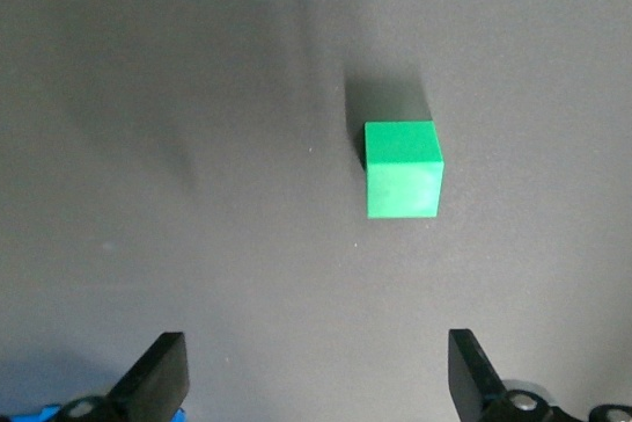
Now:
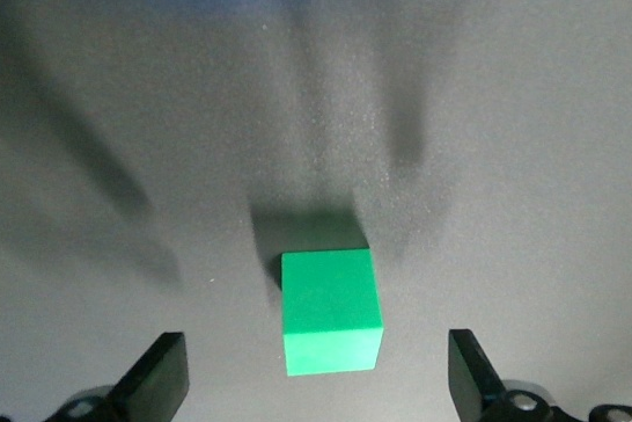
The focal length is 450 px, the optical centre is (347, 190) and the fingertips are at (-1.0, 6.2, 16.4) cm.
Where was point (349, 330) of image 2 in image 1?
[416, 163]
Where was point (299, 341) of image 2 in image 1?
[378, 171]
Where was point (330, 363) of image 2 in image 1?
[402, 204]
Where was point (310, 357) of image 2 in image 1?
[386, 193]
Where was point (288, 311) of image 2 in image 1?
[371, 155]
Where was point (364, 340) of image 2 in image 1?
[427, 178]
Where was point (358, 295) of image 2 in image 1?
[423, 146]
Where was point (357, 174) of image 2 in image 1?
[422, 45]
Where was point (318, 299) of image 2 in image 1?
[393, 149]
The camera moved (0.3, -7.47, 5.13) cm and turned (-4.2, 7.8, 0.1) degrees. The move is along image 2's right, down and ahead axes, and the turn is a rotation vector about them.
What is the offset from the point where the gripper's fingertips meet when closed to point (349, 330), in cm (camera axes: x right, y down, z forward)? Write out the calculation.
Match in image 1: (416, 163)
Lens distortion: small
Without the rotation = (416, 163) rotated by (4.2, -7.8, -0.1) degrees = (354, 130)
Parallax in y = 130 - 330 = -200 px
Pixels from centre = 130 - 190 = -60 px
Depth = (focal length · move down - pixels from centre · move ahead) / parallax = (450 · (-7.47) - (-60) · 5.13) / (-200) = (-3361.5 - (-307.8)) / (-200) = -3053.7 / (-200) = 15.3 cm
Right of the camera = (x - centre x) · depth / focal length = (349 - 347) · 15.3 / 450 = 0.1 cm
Down from the camera = (y - centre y) · depth / focal length = (330 - 190) · 15.3 / 450 = 4.8 cm
From the fingertips = (right, down, depth) - fingertips = (0.1, 4.8, 15.3) - (-1.0, 6.2, 16.4) = (1.1, -1.4, -1.1) cm
Between the fingers? maybe
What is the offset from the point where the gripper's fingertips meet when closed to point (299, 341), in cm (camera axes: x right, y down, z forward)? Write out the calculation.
Match in image 1: (378, 171)
Lens distortion: small
Without the rotation = (378, 171) rotated by (4.2, -7.8, -0.1) degrees = (317, 138)
Parallax in y = 138 - 341 = -203 px
Pixels from centre = 138 - 190 = -52 px
Depth = (focal length · move down - pixels from centre · move ahead) / parallax = (450 · (-7.47) - (-52) · 5.13) / (-203) = (-3361.5 - (-266.76)) / (-203) = -3094.74 / (-203) = 15.2 cm
Right of the camera = (x - centre x) · depth / focal length = (299 - 347) · 15.2 / 450 = -1.6 cm
Down from the camera = (y - centre y) · depth / focal length = (341 - 190) · 15.2 / 450 = 5.1 cm
From the fingertips = (right, down, depth) - fingertips = (-1.6, 5.1, 15.2) - (-1.0, 6.2, 16.4) = (-0.6, -1.1, -1.2) cm
Between the fingers? maybe
